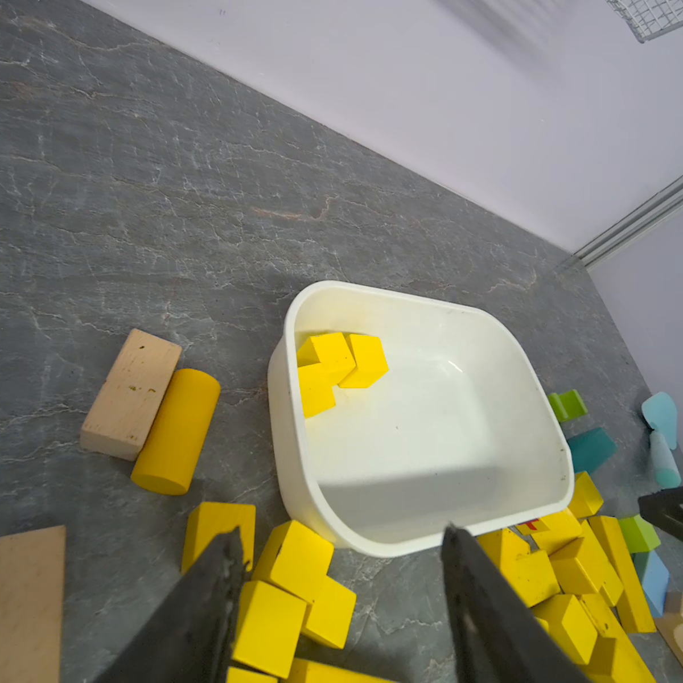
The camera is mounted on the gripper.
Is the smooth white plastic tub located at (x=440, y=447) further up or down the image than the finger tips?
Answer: Up.
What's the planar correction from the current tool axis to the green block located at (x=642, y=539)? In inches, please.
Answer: right by 12.1, down by 10.0
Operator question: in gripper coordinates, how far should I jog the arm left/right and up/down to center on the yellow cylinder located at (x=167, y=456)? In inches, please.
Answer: left by 3.4, down by 2.1
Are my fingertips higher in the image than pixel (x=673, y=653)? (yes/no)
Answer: Yes.
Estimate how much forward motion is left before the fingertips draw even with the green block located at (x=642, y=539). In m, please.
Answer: 0.193
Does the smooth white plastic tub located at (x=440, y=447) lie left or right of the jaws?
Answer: right
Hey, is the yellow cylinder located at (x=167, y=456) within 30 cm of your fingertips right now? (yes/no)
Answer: Yes.
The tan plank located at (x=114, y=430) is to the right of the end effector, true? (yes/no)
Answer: No.
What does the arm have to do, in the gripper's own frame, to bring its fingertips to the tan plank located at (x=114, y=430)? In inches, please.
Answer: left by 4.3, down by 1.5, forward by 3.5
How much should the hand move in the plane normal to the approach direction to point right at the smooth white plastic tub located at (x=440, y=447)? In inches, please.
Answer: right by 3.7, down by 5.7
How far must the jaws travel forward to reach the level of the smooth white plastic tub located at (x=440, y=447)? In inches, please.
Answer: 7.7
